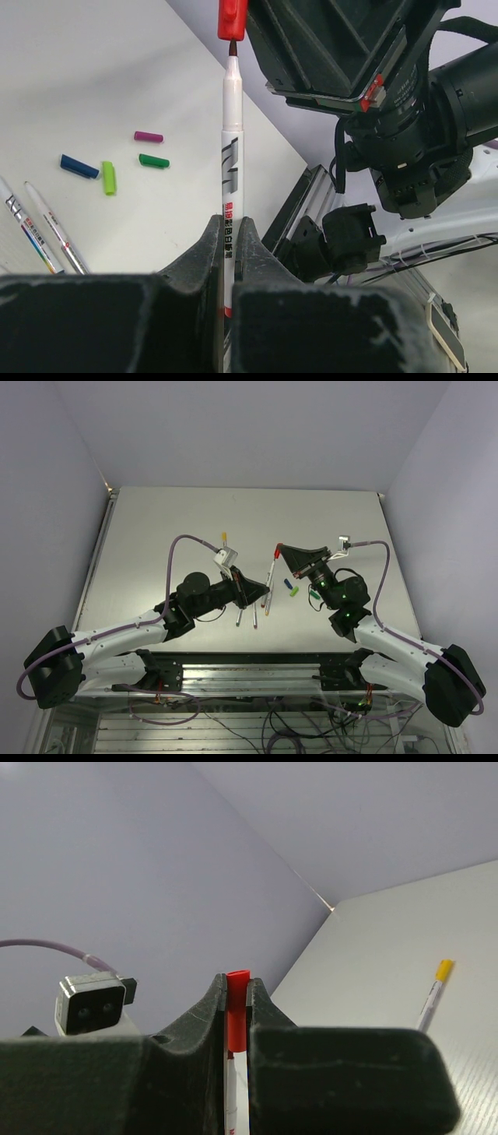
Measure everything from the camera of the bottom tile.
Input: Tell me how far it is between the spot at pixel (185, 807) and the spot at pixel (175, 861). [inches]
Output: 6.1 in or so.
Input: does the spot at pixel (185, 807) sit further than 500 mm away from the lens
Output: Yes.
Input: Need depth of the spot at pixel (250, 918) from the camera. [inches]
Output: About 34.4 in.
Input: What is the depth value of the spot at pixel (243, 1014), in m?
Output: Approximately 0.148 m.
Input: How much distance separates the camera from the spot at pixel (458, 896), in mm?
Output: The camera is 549 mm from the spot at pixel (458, 896).
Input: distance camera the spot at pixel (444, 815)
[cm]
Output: Depth: 54.0 cm.
